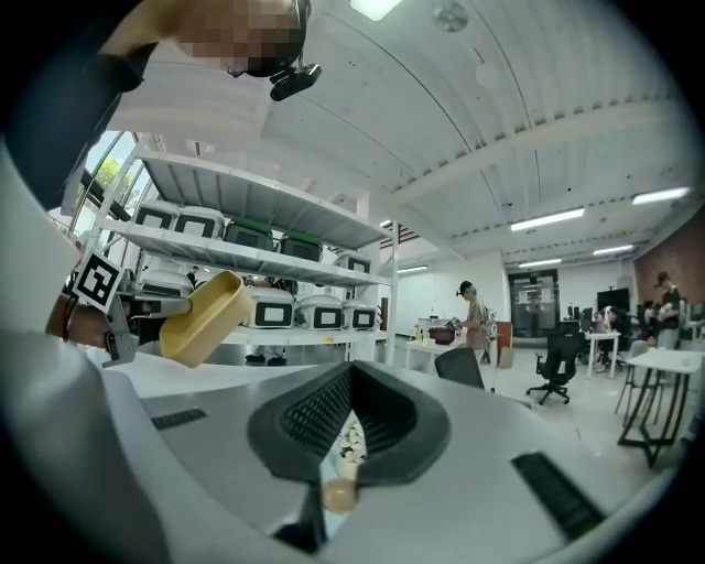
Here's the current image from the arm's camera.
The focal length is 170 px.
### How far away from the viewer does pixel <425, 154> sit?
58.8 inches

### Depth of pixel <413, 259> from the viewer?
170.2 inches

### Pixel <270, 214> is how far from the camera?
45.0 inches

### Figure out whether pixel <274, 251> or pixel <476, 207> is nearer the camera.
Pixel <274, 251>

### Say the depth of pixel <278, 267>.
40.7 inches

